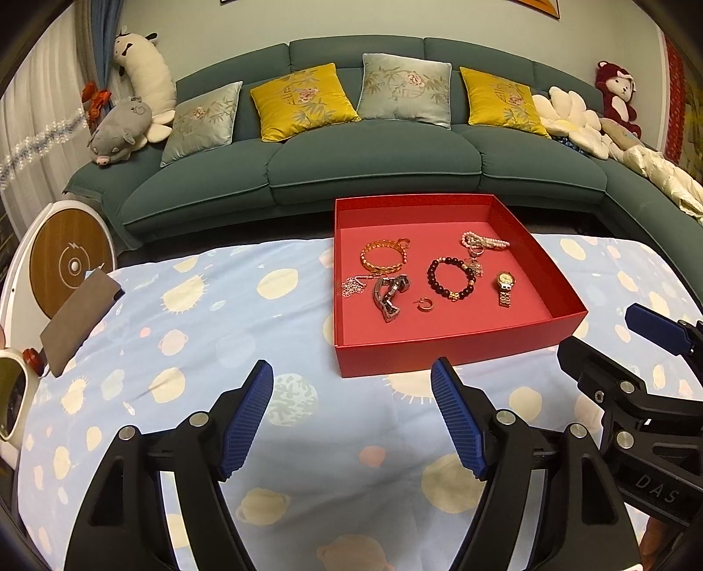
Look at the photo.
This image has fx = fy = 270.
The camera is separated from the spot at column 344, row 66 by 100.9cm.
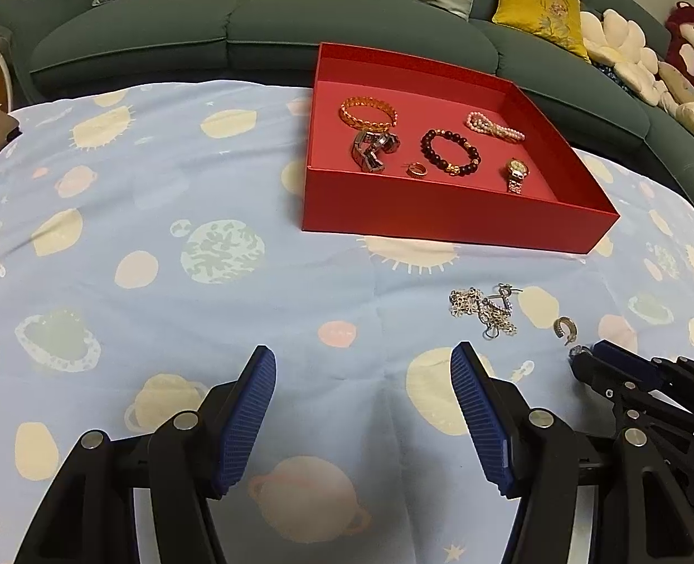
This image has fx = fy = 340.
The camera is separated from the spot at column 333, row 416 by 15.3cm.
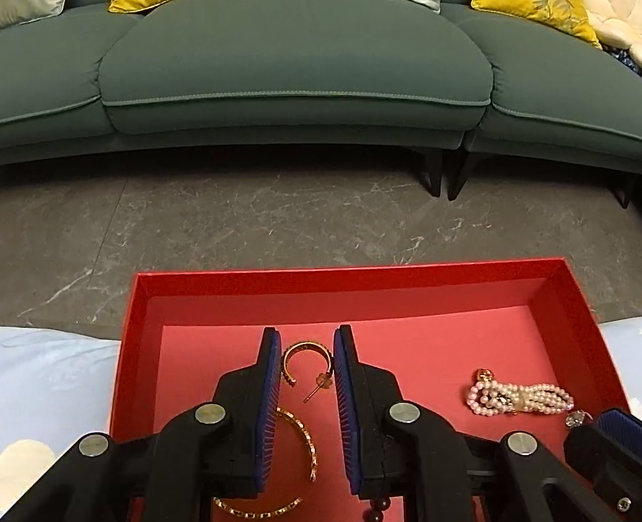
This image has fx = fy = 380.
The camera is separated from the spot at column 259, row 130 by 64.6cm.
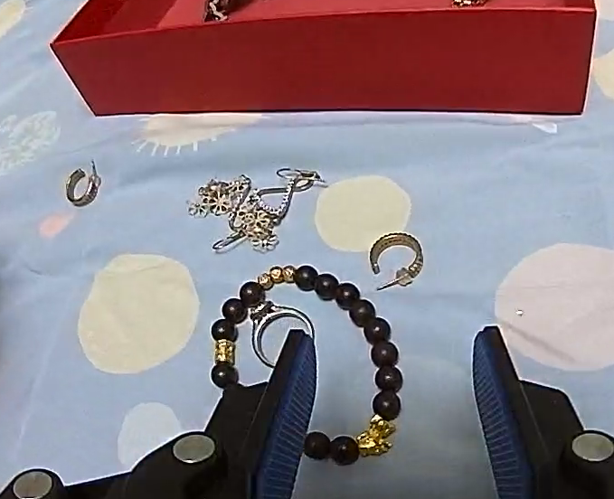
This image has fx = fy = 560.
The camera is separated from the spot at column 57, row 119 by 29.0cm.
